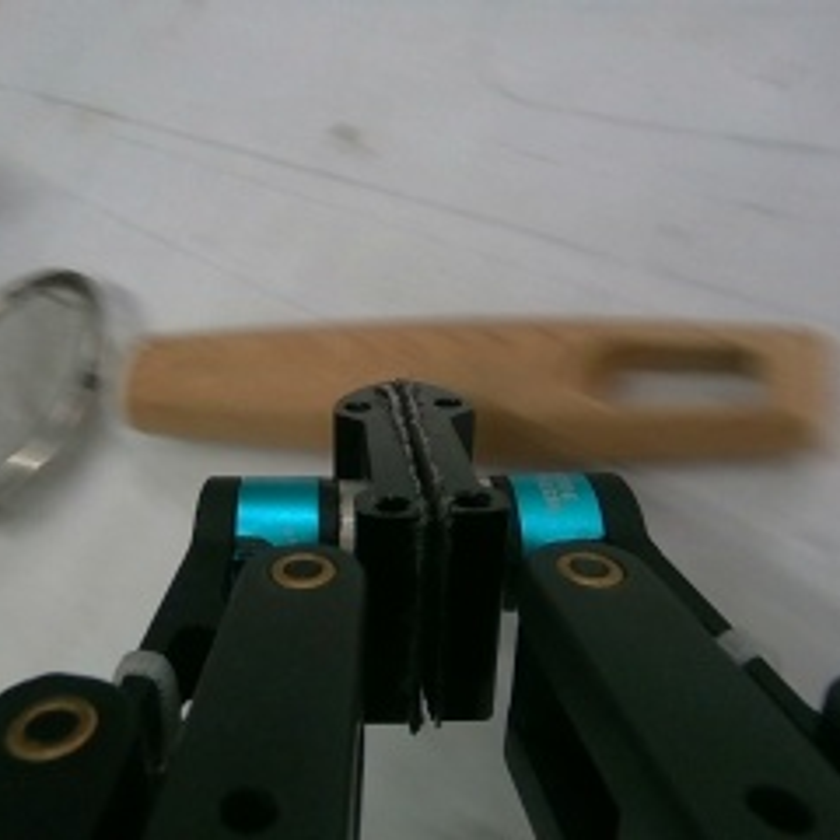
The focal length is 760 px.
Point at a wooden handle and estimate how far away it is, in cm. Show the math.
Pixel: (222, 386)
Opposite edges: (127, 393), (824, 393)
Size in the image = 824 - 127 = 697 px
Actual size: about 11.9 cm
Depth = focal length * actual size / size in the image = 760 * 11.9 / 697 = 13.0 cm
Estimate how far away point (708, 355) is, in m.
0.10
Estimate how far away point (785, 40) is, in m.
0.12
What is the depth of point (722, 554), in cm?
9.7
